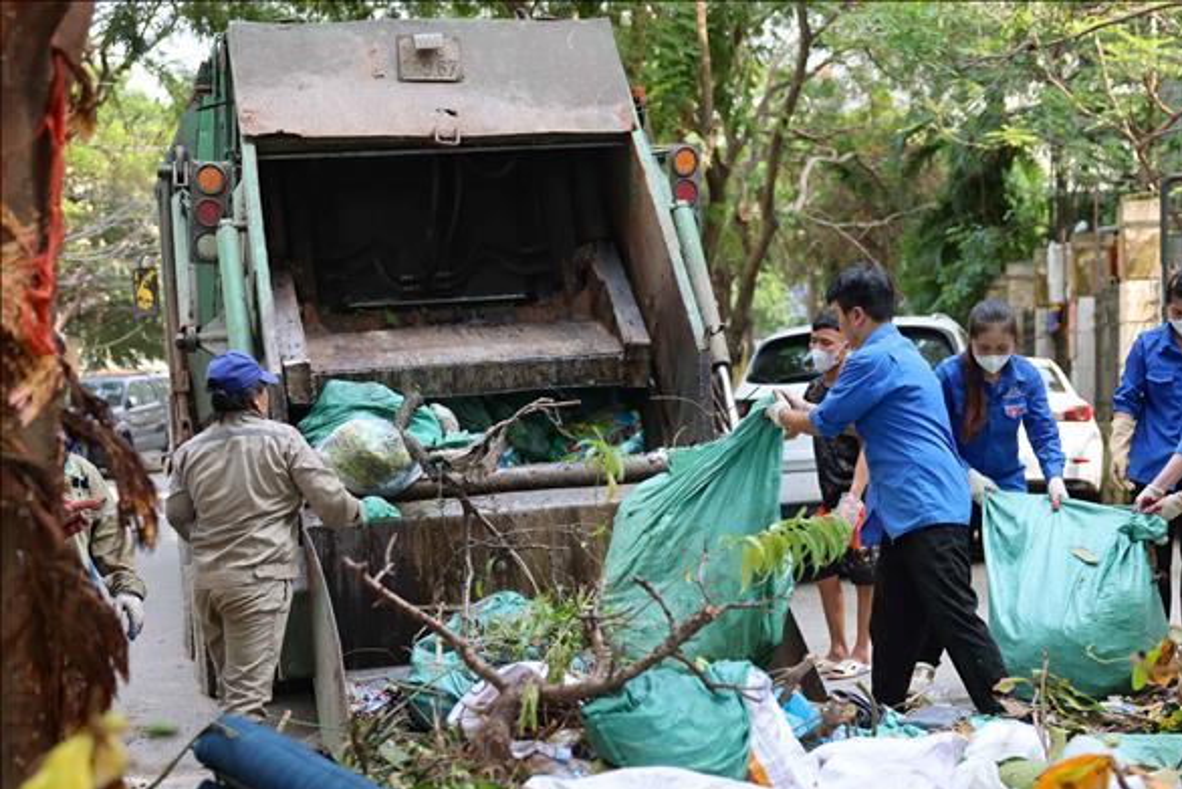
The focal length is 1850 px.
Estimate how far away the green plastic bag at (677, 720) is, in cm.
394.1
